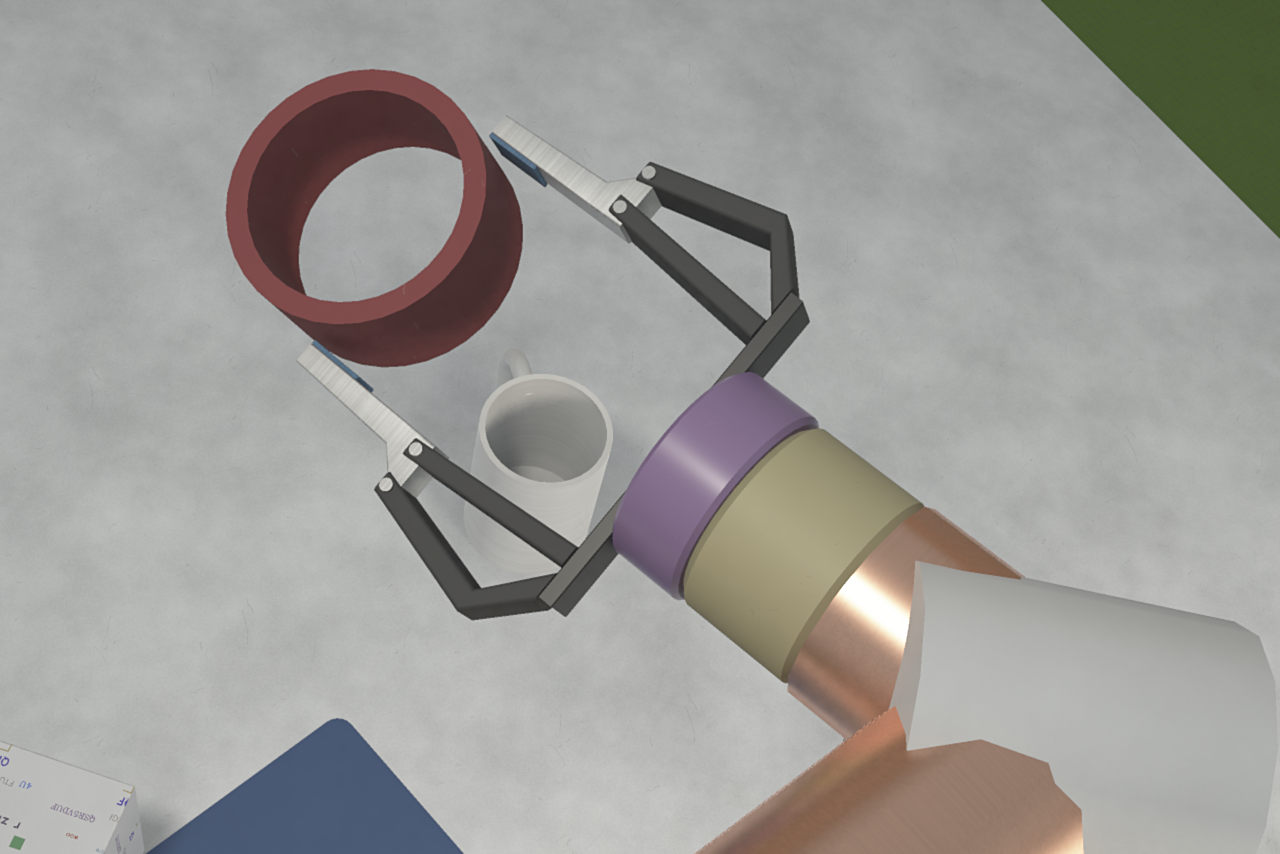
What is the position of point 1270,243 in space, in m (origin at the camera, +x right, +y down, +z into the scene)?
(0.394, -0.115, 1.205)

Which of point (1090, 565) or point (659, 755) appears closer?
point (659, 755)

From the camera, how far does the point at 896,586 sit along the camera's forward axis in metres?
0.56

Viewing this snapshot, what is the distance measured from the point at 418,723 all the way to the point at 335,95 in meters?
0.38

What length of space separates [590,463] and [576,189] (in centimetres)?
35.4

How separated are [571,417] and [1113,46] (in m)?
1.62

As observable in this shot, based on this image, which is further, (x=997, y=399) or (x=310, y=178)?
(x=997, y=399)

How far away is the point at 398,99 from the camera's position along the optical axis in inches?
25.84

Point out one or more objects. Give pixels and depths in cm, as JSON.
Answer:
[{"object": "mug", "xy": [539, 448], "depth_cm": 101.0}]

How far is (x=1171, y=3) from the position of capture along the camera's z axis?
96.69 inches

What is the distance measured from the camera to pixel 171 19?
1158 mm

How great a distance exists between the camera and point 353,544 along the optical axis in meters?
0.99

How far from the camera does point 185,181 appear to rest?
109.5 cm

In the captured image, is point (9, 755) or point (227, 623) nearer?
point (9, 755)

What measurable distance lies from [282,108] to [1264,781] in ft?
1.25

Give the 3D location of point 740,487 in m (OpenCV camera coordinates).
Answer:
(0.030, 0.018, 0.581)

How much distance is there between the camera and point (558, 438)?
1.00 m

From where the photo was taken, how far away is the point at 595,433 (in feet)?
3.17
